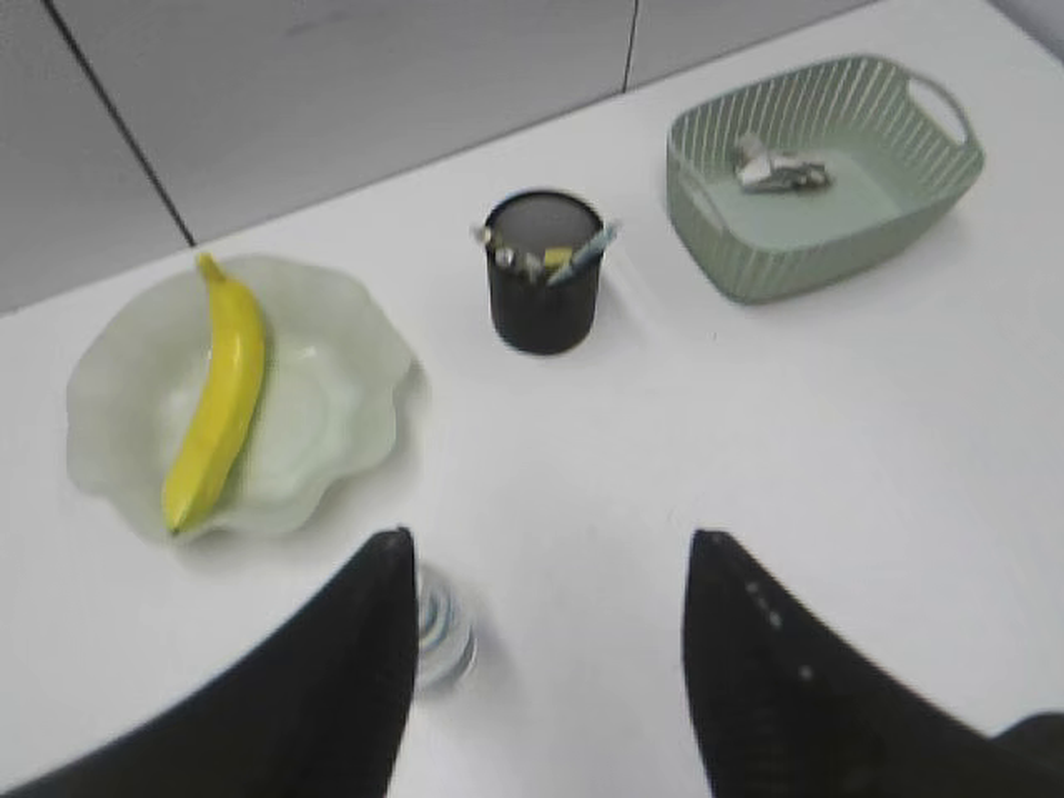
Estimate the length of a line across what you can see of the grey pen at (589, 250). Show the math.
Physical span ≈ 5.7 cm
Opposite edges: (551, 285), (619, 224)
Apparent span = √((619 − 551)² + (285 − 224)²) = 91 px
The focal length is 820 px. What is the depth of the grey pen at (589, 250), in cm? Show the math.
Depth = focal length × physical span / apparent span = 820 × 5.7 / 91 = 51.4 cm
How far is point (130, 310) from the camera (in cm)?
55.0
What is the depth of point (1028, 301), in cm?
62.6
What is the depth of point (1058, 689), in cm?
49.7
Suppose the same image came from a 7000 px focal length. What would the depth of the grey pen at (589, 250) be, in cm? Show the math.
Depth = focal length × physical span / apparent span = 7000 × 5.7 / 91 = 438.5 cm
